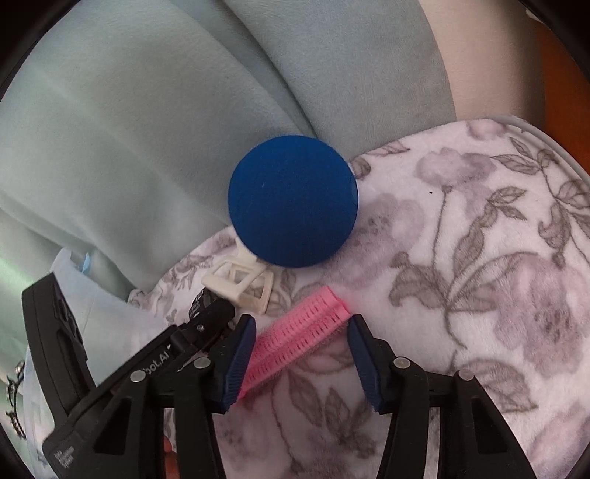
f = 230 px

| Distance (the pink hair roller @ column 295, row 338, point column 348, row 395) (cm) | 4.0 |
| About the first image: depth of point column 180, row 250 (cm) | 25.5 |
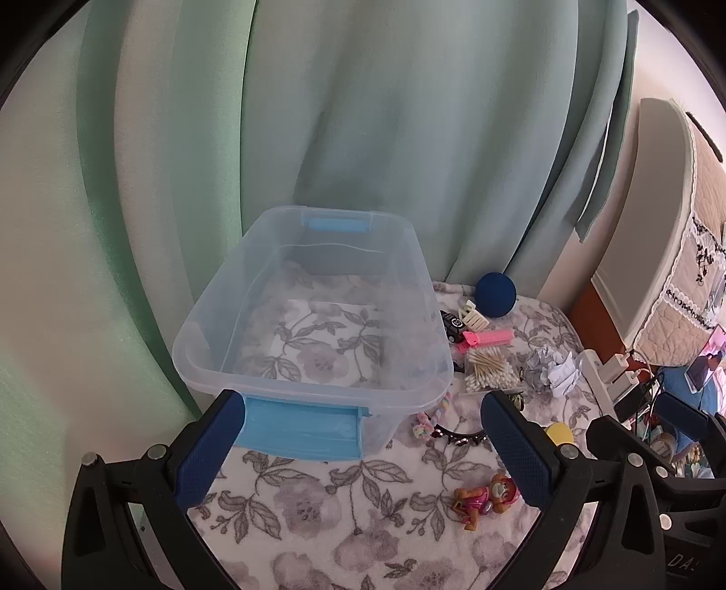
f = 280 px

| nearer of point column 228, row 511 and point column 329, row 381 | point column 228, row 511 |
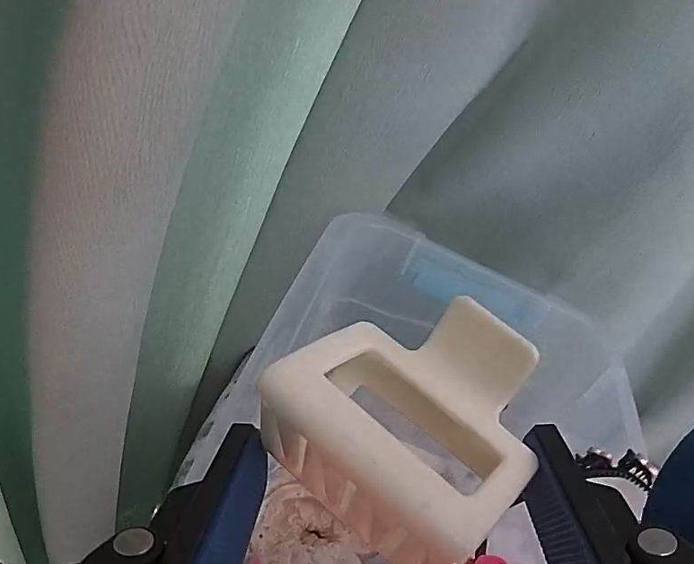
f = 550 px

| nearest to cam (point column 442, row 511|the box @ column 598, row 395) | point column 442, row 511 |
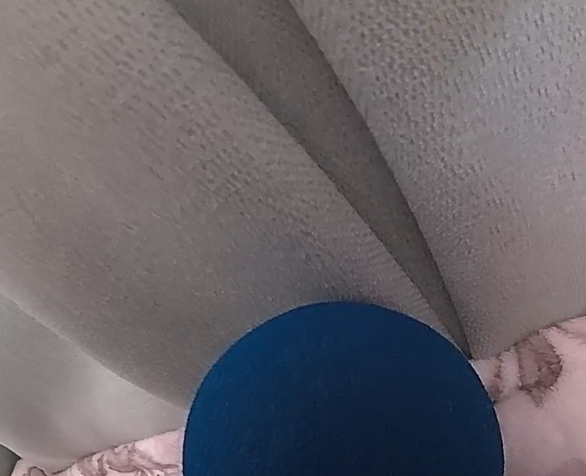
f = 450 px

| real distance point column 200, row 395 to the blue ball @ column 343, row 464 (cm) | 3.4 |
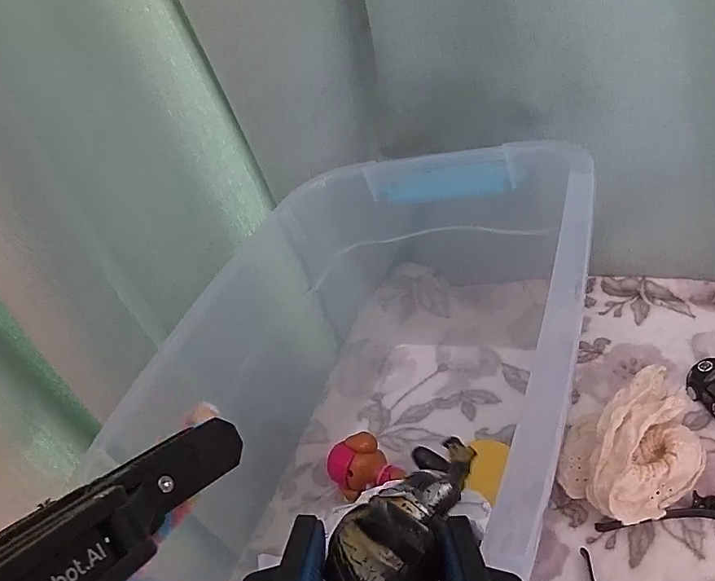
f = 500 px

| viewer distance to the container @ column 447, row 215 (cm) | 33.4 |
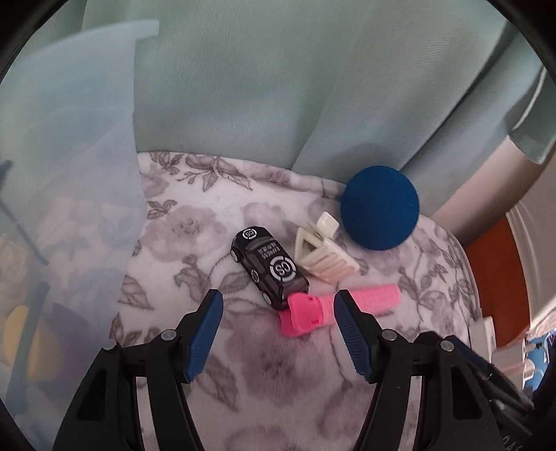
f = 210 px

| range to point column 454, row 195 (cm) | 22.9 |
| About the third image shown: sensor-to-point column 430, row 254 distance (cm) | 35.4 |
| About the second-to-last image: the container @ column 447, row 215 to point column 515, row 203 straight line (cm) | 4.8 |
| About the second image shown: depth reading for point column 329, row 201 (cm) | 45.5 |
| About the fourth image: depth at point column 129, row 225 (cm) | 9.3 |
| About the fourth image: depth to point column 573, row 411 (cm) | 13.7 |
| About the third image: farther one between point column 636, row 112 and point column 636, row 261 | point column 636, row 261 |
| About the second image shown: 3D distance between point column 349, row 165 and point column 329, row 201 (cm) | 7.3 |
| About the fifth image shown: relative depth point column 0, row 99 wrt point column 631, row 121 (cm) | -4.7 |
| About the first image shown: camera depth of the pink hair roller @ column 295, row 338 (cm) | 11.0 |
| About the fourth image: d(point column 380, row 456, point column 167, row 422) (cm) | 16.3 |
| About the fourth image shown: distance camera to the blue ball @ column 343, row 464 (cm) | 8.4 |
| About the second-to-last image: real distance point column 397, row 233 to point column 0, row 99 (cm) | 28.7 |
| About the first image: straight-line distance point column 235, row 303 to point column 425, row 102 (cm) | 20.8 |
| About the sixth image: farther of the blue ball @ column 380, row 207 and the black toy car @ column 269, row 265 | blue ball |
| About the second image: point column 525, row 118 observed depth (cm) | 29.1 |
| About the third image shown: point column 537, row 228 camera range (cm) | 36.0 |
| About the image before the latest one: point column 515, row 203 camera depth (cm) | 30.6 |
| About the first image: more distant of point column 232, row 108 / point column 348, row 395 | point column 232, row 108 |
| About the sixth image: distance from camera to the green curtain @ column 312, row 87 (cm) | 14.7 |
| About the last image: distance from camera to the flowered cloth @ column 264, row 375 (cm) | 12.4 |
